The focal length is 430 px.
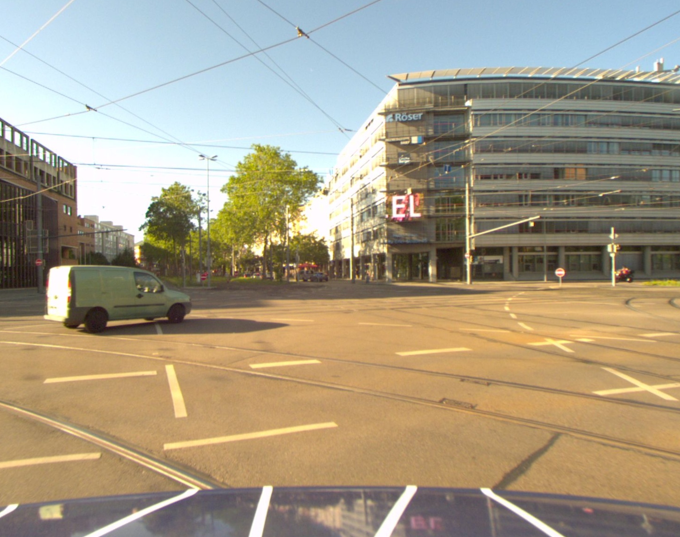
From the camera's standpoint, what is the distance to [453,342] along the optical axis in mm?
10090

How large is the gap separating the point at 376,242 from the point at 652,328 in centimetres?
4836

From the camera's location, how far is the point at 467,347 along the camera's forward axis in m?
9.44

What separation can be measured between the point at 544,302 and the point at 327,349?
16.0 metres

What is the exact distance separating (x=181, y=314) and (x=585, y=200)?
58.0 meters

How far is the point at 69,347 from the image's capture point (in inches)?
342

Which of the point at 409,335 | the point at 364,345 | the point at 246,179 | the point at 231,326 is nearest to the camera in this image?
the point at 364,345

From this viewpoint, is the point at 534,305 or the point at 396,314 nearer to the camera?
the point at 396,314

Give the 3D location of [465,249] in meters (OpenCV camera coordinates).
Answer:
(14.93, -2.37, 56.96)

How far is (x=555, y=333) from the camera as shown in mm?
11737

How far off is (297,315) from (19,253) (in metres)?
43.2

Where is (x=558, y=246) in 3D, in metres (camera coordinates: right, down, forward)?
(26.24, -2.61, 58.48)

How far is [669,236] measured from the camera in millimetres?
61518

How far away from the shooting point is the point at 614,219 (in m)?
58.9

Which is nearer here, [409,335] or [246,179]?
[409,335]

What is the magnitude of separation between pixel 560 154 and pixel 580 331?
51.4 meters

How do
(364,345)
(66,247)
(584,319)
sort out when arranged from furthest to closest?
(66,247)
(584,319)
(364,345)

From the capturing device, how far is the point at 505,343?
10.1 m

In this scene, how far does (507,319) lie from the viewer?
14.7 metres

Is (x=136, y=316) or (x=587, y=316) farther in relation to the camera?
(x=587, y=316)

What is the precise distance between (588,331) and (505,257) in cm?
4751

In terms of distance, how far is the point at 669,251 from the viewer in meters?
62.9

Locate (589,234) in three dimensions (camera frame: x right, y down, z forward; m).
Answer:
(29.27, -4.06, 57.73)
